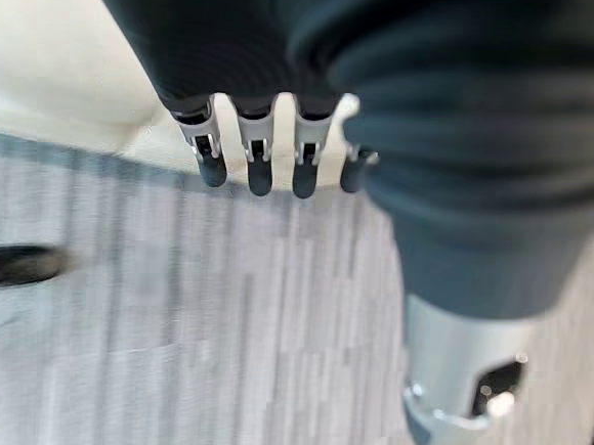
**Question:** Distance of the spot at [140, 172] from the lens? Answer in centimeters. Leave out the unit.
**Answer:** 64.5

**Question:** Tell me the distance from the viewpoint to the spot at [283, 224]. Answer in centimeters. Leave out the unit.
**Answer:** 86.2

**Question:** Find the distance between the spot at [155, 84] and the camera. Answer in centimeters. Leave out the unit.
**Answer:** 9.3

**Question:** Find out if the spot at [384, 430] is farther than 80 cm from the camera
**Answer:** yes

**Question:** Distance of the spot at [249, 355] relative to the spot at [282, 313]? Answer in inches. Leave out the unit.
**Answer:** 5.4

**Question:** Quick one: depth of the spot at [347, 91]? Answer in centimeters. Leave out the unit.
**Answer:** 6.3

